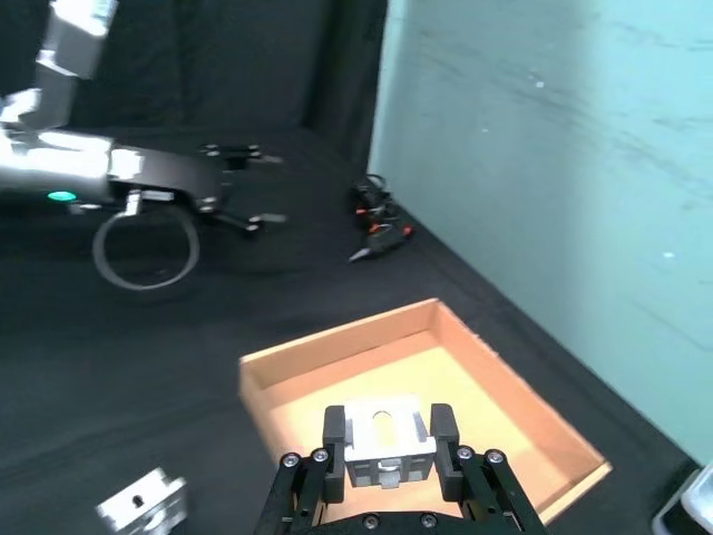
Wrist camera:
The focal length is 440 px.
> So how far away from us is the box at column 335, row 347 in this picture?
38.6 cm
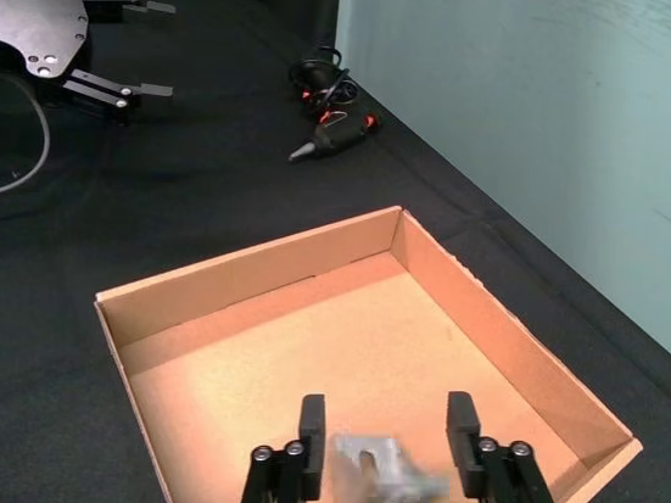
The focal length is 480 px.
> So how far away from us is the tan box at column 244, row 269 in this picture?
28.8 cm
